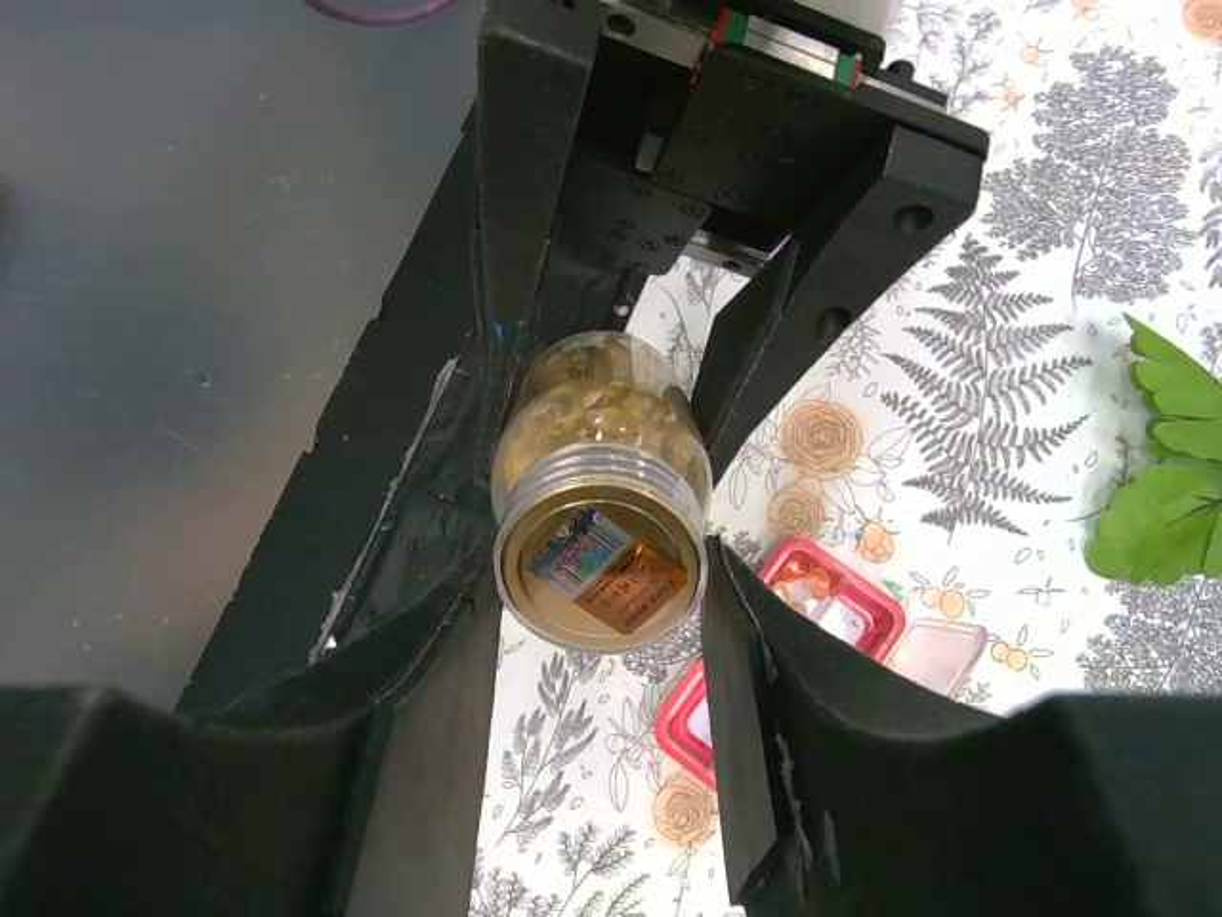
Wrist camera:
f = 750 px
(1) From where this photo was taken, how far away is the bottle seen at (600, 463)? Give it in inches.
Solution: Its depth is about 5.4in.
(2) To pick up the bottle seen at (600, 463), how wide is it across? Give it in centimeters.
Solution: I'd say 4.7cm.
